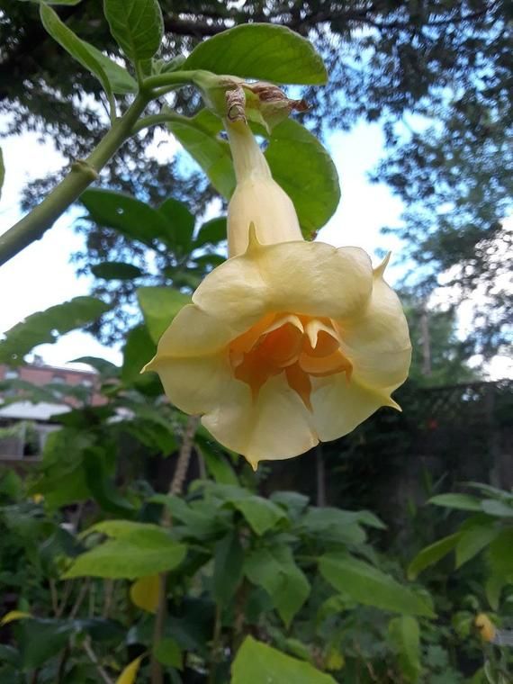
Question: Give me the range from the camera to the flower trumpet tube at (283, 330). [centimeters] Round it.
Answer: 51 cm

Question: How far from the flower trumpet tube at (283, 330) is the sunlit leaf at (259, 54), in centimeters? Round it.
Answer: 17 cm

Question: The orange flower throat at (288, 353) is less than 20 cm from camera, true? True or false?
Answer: false

